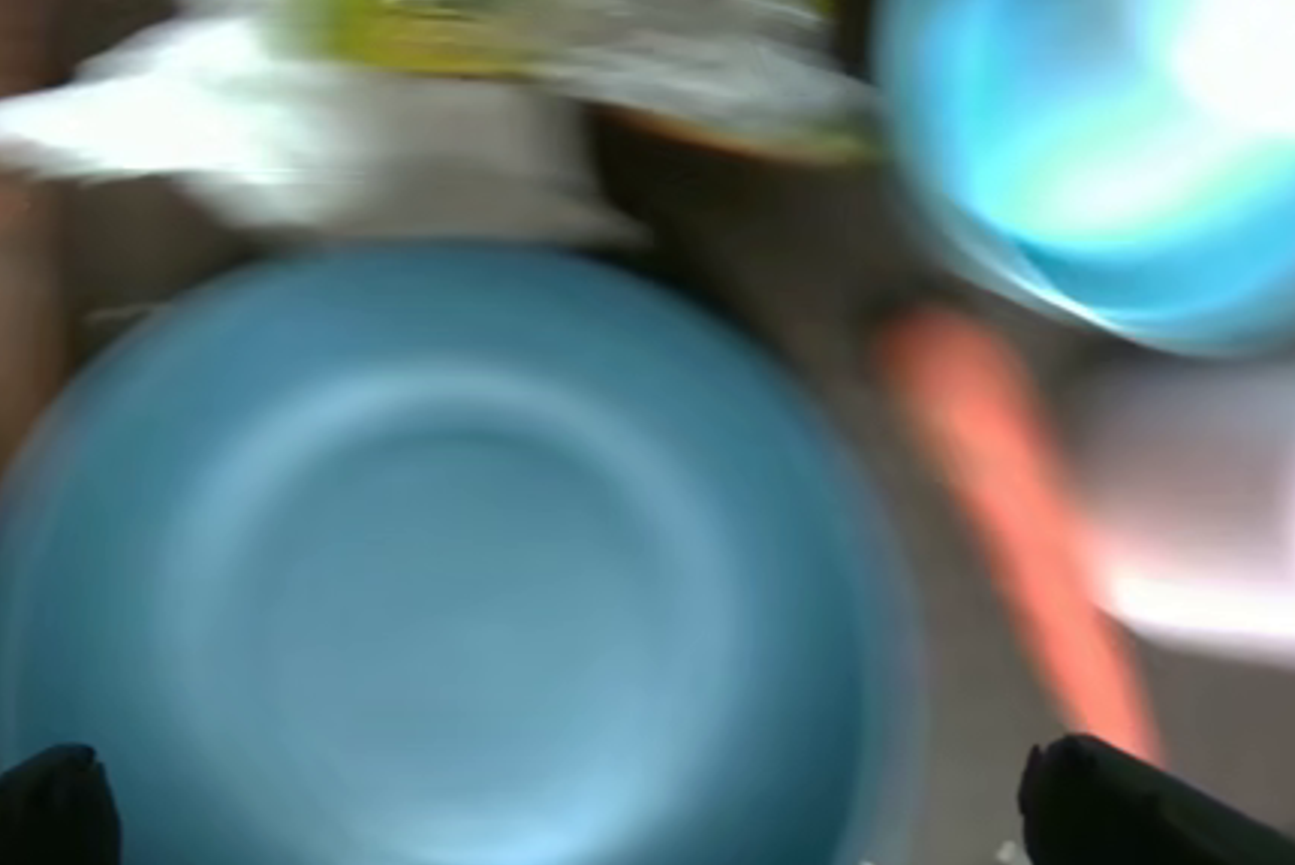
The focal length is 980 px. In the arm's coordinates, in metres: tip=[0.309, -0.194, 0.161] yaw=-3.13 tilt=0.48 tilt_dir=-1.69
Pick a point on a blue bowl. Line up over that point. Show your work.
Blue bowl: pixel (432, 571)
Going straight down, the gripper lands at: (517, 591)
Offset right in the picture ≈ -0.023 m
Offset up in the picture ≈ 0.005 m
Picture right, in the arm's axes = (cos(yaw), sin(yaw)) = (cos(-3.13), sin(-3.13)) = (-1.000, -0.012)
Picture up, in the arm's axes = (-sin(yaw), cos(yaw)) = (0.012, -1.000)
Move = offset right × picture right + offset up × picture up = -0.023 × (-1.000, -0.012) + 0.005 × (0.012, -1.000) = (0.023, -0.005) m
Target = tip + move = (0.309, -0.194) + (0.023, -0.005) = (0.332, -0.199) m
Length of the move = √(0.023² + (-0.005)²) = 0.024 m
Lined up already (within 0.02 m)? 0.024 ≥ 0.02, so no
